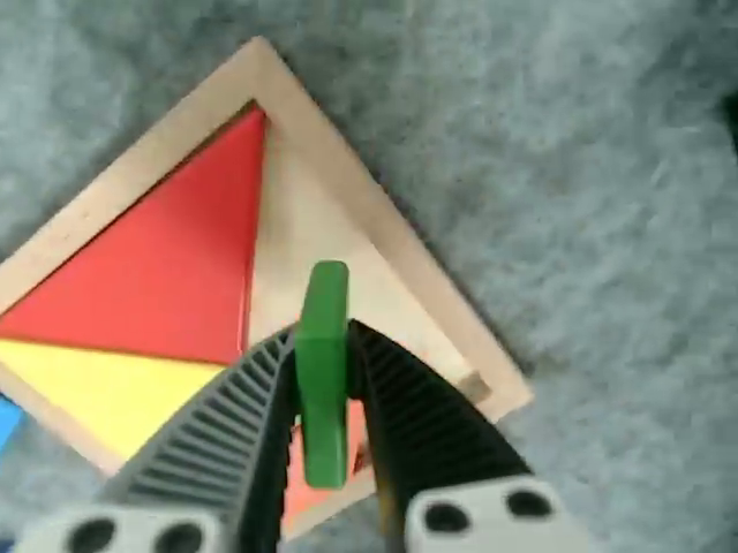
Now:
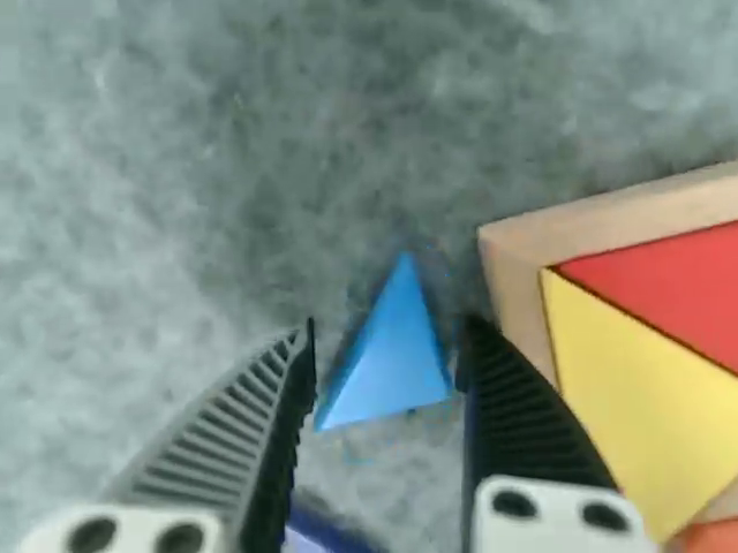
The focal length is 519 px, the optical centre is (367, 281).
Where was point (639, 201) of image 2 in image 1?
[29, 245]
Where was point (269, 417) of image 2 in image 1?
on the gripper
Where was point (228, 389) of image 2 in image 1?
on the gripper
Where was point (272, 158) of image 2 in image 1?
out of view
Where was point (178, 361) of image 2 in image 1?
out of view
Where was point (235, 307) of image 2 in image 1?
out of view
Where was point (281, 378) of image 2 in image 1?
on the gripper
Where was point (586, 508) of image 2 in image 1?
on the gripper
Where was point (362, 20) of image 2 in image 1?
out of view
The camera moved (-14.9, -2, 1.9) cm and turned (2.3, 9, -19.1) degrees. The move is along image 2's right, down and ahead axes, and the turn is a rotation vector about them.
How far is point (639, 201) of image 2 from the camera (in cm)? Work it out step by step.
Match in image 1: (29, 245)
Lens distortion: small
Corrected for the turn = (29, 245) rotated by (-2.3, -9, 19.1) degrees = (-65, 127)
Parallax in x = -65 - 639 = -704 px
Pixels from centre = -65 - 367 = -432 px
Depth = (focal length · move right - pixels from centre · move ahead) / parallax = (519 · (-14.9) - (-432) · 1.9) / (-704) = (-7733.1 - (-820.8)) / (-704) = -6912.3 / (-704) = 9.8 cm
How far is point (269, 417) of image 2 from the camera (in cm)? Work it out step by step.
Match in image 1: it moves with the camera, so can't triangulate
Depth by eye ≈ 9.3 cm
